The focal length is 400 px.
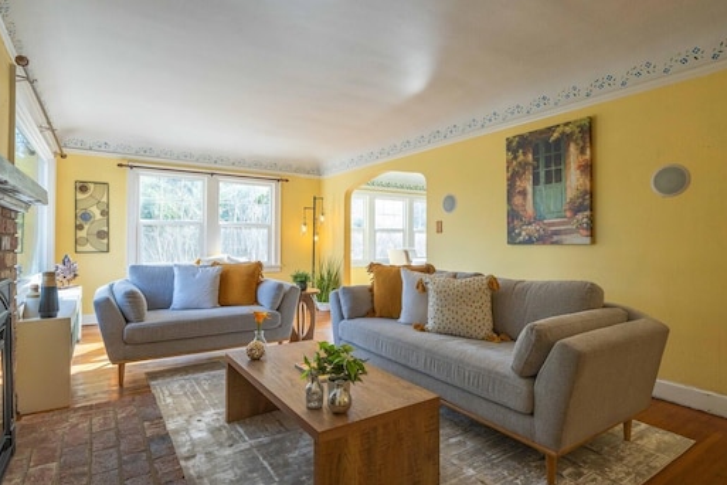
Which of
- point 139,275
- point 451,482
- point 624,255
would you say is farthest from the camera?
point 139,275

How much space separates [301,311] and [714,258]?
3234 millimetres

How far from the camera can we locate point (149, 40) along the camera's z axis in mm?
2436

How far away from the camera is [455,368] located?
7.15 ft

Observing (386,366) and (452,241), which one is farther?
(452,241)

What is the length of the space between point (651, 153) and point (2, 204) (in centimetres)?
374

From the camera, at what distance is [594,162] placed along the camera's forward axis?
304 centimetres

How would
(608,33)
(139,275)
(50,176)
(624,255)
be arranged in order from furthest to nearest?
1. (50,176)
2. (139,275)
3. (624,255)
4. (608,33)

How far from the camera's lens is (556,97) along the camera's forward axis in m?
3.24

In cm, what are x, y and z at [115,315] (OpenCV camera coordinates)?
(-179, 53, 287)

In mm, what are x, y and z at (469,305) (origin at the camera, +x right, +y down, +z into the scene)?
(689, 408, 2630)

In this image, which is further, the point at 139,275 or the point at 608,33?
the point at 139,275

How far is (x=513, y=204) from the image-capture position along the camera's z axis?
11.6 feet

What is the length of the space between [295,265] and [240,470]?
4410 mm

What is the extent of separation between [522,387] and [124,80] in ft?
11.2

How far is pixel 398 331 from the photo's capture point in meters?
2.72

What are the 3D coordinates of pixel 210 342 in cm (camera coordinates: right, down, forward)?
(-126, 82, 329)

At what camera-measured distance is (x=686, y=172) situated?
8.53 ft

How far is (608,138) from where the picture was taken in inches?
117

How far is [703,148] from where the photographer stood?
8.31 ft

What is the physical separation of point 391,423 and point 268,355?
1010 millimetres

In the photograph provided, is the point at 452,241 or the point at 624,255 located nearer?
the point at 624,255

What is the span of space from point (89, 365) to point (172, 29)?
2.73m
